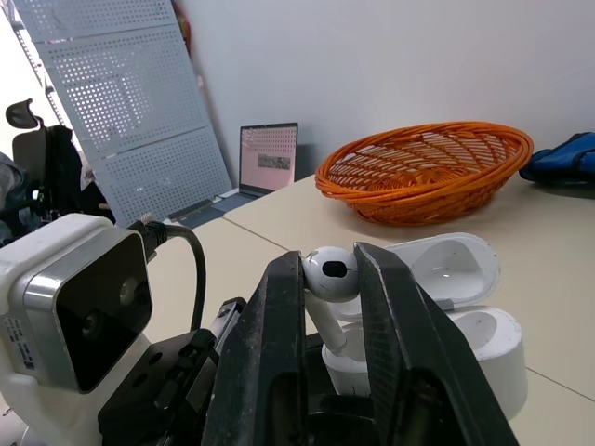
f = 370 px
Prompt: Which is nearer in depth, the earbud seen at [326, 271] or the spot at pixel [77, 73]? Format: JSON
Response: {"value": "earbud seen at [326, 271]"}

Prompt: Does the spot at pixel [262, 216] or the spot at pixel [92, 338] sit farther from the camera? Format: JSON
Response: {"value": "spot at pixel [262, 216]"}

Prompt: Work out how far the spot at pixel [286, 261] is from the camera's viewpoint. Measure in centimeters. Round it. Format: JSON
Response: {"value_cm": 9}

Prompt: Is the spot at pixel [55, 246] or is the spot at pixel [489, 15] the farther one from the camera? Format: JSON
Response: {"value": "spot at pixel [489, 15]"}

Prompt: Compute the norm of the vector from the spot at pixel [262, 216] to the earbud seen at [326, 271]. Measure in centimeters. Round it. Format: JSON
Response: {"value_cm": 53}

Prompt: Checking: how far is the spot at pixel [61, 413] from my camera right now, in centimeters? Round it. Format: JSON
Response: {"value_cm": 12}

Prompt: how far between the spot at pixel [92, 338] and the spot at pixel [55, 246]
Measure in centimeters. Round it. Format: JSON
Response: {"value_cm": 3}

